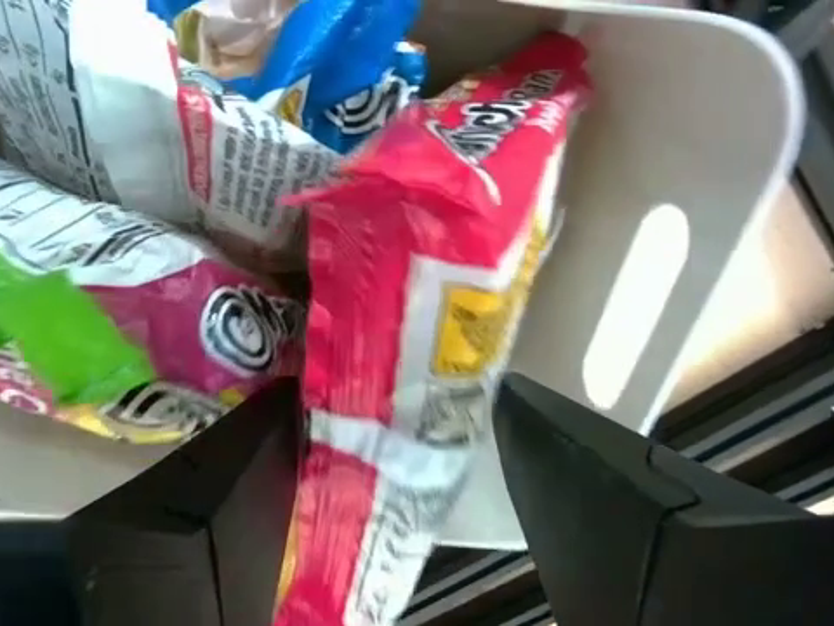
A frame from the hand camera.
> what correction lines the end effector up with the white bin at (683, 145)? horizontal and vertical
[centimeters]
right by 5.6 cm, up by 4.7 cm
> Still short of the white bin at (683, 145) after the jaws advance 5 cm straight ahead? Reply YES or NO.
NO
